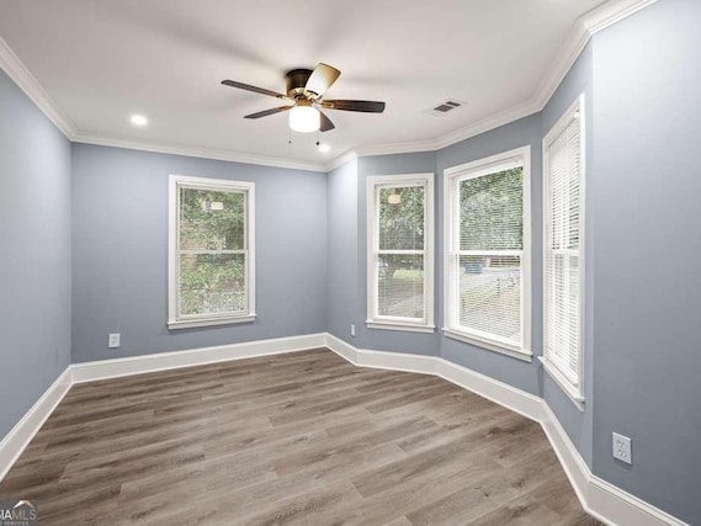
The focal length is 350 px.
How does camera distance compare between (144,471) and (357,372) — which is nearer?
(144,471)

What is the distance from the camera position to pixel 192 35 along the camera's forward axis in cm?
204

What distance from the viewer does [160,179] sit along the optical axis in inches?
162

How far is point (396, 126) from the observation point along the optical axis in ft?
11.5

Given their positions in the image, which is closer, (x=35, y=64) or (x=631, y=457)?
(x=631, y=457)

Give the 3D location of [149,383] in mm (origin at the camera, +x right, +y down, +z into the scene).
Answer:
(-2150, 1295, 3741)

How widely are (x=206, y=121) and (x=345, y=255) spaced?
87.2 inches

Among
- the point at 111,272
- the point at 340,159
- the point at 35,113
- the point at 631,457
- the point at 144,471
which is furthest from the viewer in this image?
the point at 340,159

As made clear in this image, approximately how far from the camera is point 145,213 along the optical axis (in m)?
4.05

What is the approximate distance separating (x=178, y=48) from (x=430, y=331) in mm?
3444

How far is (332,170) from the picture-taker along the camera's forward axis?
4991mm

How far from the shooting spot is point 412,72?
2.46 metres

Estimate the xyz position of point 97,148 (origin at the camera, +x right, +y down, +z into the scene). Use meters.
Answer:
(-2.76, -1.25, 3.82)

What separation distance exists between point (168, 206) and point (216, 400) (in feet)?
7.67

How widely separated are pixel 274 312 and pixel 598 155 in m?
4.00

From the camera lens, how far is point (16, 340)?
7.97ft

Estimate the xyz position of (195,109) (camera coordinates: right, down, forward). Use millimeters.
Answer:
(-1379, -1369, 3101)

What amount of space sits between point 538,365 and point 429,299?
4.44 feet

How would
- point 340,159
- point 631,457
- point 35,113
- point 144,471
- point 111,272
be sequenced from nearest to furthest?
1. point 631,457
2. point 144,471
3. point 35,113
4. point 111,272
5. point 340,159

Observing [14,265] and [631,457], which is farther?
[14,265]

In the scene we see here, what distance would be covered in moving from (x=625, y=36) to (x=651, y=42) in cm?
14

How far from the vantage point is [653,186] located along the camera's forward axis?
1.63 m

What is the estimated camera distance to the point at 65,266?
3551 mm
